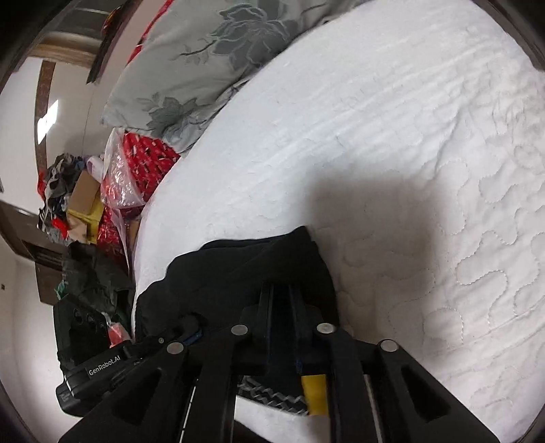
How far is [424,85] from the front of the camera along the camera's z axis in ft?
0.321

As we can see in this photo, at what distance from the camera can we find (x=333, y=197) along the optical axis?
0.459 ft

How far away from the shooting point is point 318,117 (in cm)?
16.6

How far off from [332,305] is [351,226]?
0.164 feet

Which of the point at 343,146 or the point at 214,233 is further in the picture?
the point at 214,233

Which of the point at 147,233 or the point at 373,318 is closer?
the point at 373,318

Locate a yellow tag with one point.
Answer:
(315, 392)

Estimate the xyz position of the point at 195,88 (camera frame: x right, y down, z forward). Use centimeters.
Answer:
(-16.4, -29.0, 32.0)

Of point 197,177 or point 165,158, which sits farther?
point 165,158

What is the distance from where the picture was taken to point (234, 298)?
16.0cm

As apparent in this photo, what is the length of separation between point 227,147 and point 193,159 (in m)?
0.148

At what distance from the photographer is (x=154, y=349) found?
131 mm

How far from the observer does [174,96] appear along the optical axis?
0.319 metres

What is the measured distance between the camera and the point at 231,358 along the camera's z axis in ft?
0.201

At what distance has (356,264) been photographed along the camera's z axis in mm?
119

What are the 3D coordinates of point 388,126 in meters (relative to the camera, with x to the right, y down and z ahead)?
(0.078, -0.075, 0.118)

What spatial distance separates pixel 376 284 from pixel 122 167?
0.806m

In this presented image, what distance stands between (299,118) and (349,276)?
0.154m
